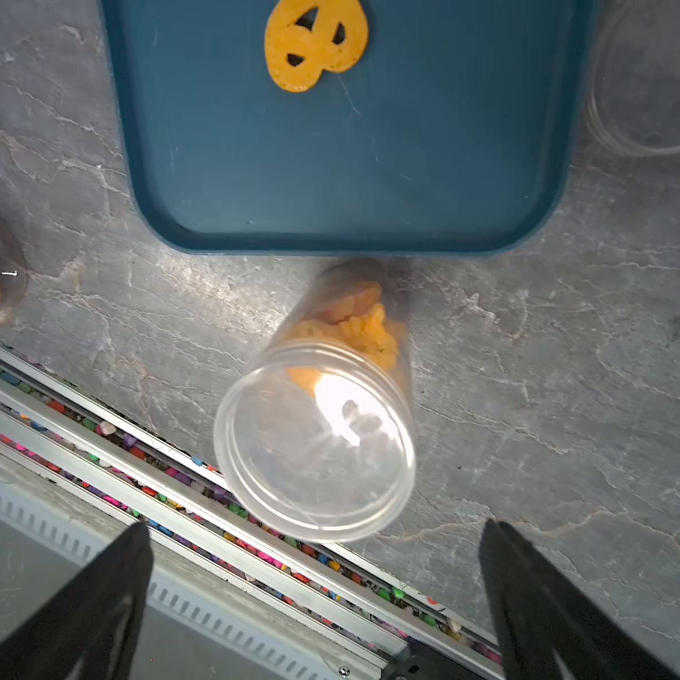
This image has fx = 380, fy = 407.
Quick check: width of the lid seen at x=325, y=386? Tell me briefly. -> roughly 64mm
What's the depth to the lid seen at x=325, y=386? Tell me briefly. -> 125mm, roughly.
